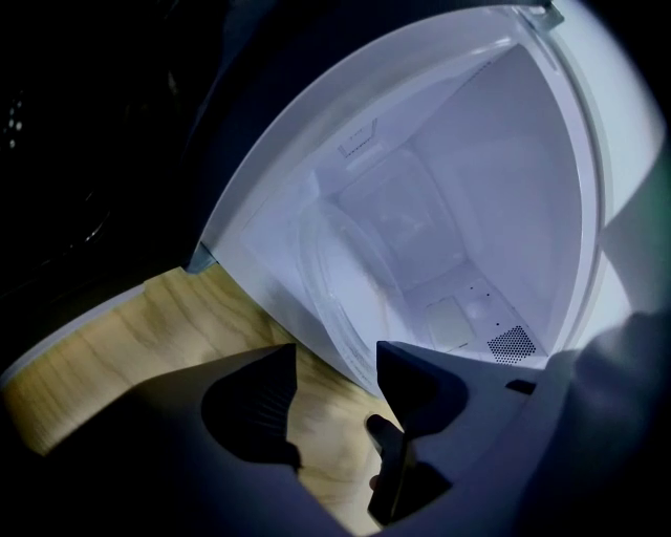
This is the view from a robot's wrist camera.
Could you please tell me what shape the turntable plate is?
The turntable plate is round.
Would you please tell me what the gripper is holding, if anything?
Nothing
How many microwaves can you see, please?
There is one microwave.
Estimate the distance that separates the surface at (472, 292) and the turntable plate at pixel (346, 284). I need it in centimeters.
25.3 cm.
